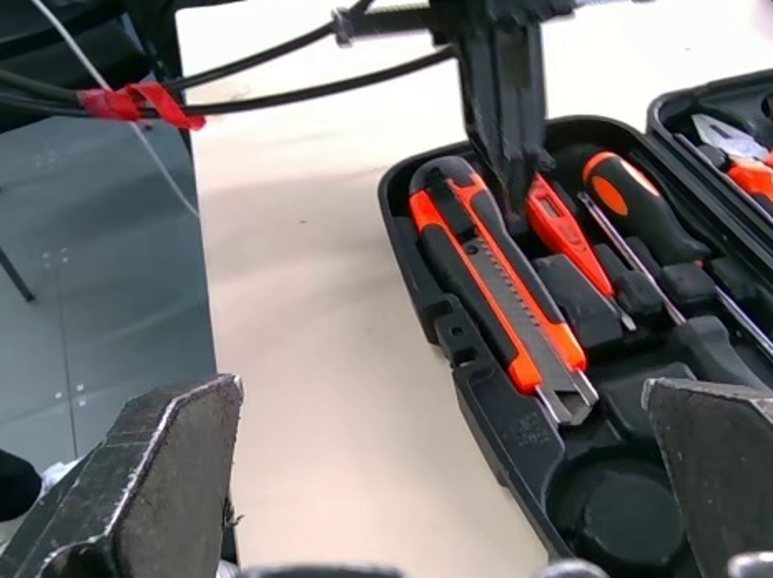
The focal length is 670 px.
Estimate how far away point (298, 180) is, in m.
0.345
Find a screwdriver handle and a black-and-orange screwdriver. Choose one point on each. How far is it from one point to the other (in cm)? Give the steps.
Screwdriver handle: pixel (632, 201), depth ≈ 23.9 cm
Black-and-orange screwdriver: pixel (551, 218), depth ≈ 24.1 cm
Difference in the image plane ≈ 3.0 cm
Depth difference = 24.1 − 23.9 = 0.2 cm
Distance = √(difference in the image plane² + depth difference²) = √(3.0² + 0.2²) = 3.0 cm
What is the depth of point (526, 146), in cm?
23.3
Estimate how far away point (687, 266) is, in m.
0.218
